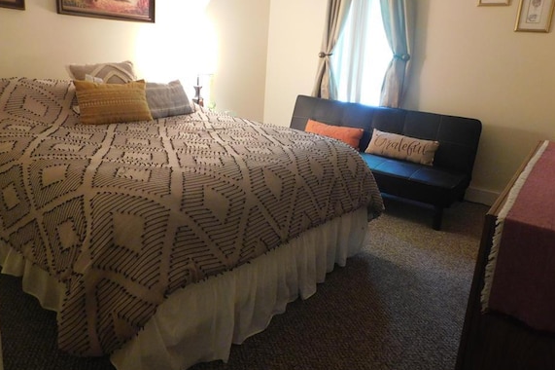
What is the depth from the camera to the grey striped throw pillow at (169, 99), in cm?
291.0
